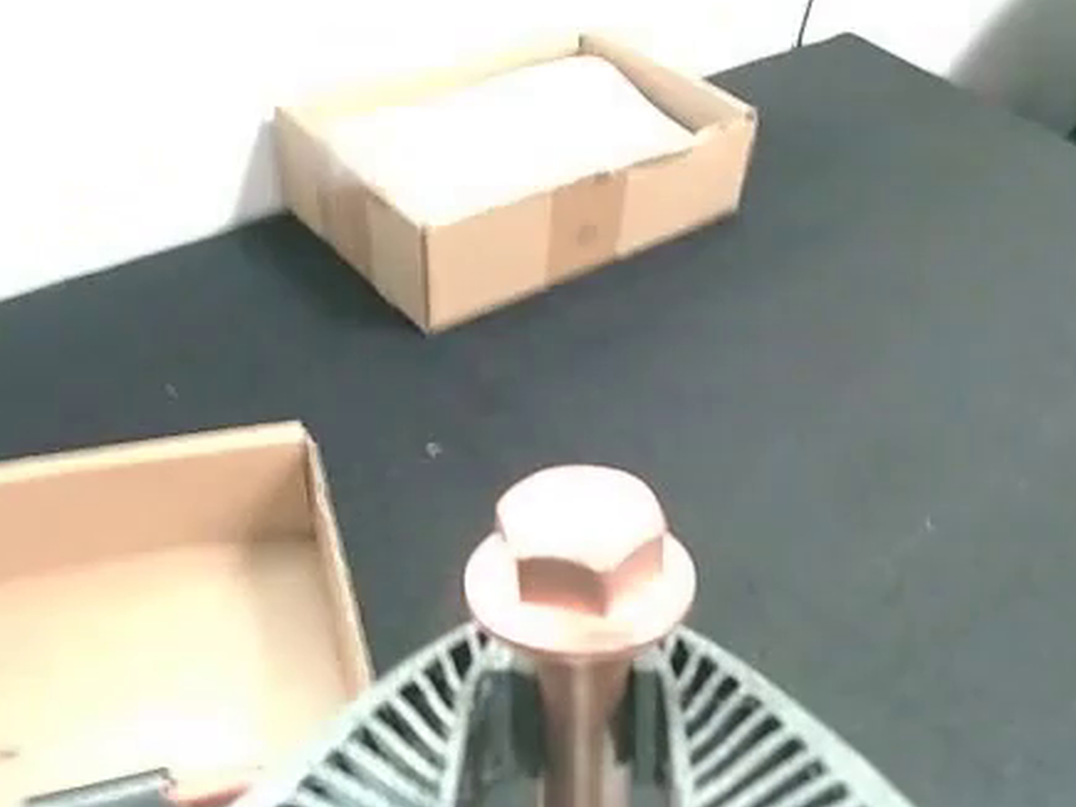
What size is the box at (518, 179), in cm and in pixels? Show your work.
Physical size ≈ 21.5 cm
Edges: (309, 229), (755, 123)
Apparent size = √((755 − 309)² + (229 − 123)²) = 458 px
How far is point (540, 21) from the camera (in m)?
0.557
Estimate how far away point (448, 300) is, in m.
0.462
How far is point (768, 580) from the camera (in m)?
0.399
